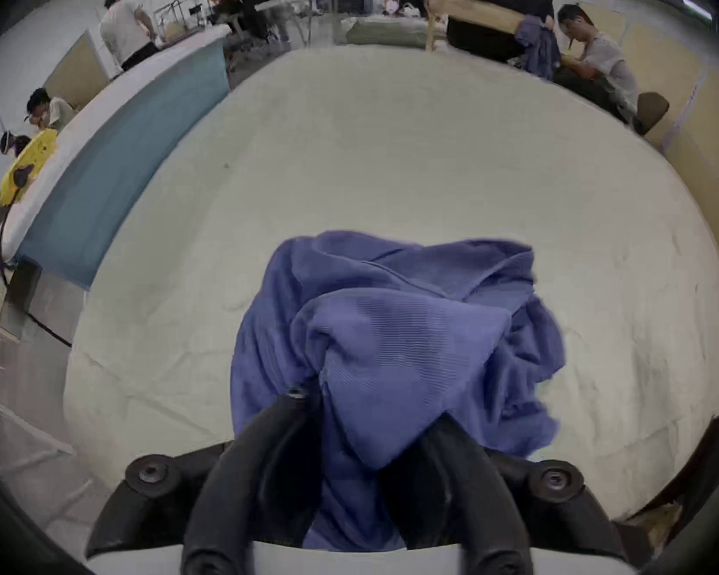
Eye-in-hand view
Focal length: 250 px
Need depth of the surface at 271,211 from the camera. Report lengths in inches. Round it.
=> 9 inches.
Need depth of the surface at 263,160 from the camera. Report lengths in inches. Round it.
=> 11 inches.
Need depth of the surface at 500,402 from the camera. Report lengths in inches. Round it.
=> 5 inches.
